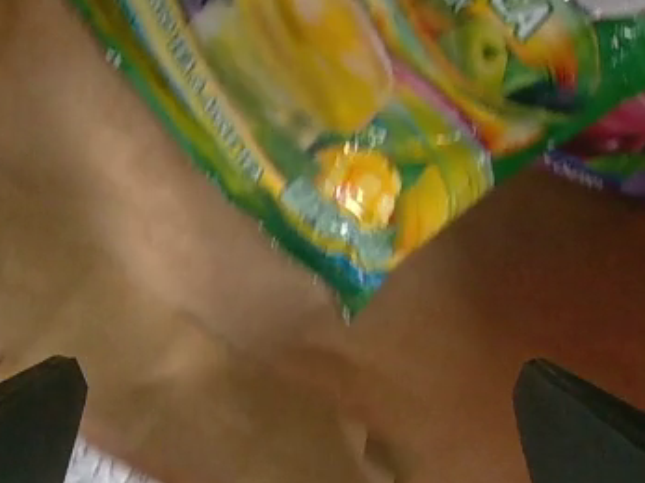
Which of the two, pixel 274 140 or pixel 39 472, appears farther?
pixel 274 140

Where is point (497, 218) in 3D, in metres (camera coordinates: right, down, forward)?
(0.060, -0.008, 0.252)

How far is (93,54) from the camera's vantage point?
22.6 centimetres

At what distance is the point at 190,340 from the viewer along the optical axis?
21.9 centimetres

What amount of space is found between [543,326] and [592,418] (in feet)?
0.43

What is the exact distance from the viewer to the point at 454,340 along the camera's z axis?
23.4 centimetres

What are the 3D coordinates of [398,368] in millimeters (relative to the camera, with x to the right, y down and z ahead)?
(24, 40, 227)

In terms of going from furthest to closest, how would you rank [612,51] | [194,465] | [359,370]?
[359,370] > [194,465] > [612,51]

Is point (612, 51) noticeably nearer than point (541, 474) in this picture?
No

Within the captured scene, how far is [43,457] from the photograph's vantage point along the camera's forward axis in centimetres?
12.7

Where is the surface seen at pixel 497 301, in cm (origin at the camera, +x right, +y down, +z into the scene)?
(5.8, 2.0, 24.2)

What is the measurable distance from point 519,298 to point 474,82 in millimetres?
84

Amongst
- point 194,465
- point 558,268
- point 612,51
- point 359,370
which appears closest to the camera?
point 612,51

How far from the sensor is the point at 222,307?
0.22 metres

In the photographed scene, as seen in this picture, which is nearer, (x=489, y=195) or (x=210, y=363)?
(x=210, y=363)

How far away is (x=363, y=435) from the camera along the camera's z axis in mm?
212

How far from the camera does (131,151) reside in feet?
0.74

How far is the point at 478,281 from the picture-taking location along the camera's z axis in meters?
0.24

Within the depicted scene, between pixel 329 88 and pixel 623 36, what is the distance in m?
0.07

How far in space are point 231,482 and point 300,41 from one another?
12.3 centimetres

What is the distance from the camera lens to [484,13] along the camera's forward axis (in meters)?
0.18

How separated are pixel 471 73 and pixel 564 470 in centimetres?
10.7

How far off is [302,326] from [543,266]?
8.7 cm
